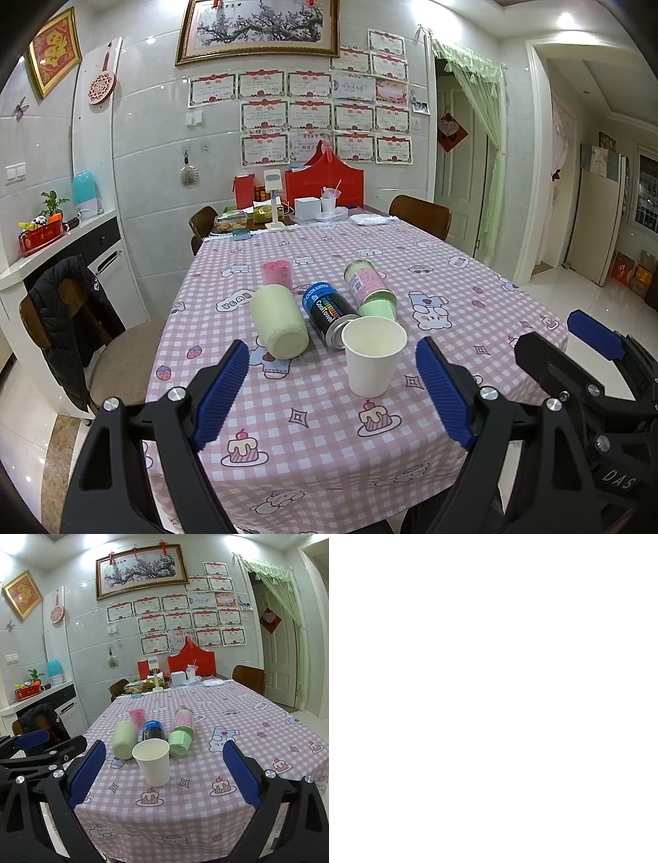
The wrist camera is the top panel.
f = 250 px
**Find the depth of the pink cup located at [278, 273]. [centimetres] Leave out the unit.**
48.2

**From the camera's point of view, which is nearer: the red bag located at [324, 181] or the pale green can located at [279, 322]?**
pale green can

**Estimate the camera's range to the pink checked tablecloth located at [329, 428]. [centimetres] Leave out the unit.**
25.2

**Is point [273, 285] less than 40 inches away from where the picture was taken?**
yes

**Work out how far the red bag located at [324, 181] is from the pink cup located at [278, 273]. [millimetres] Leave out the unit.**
907

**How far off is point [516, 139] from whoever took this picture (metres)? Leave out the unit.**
1.600

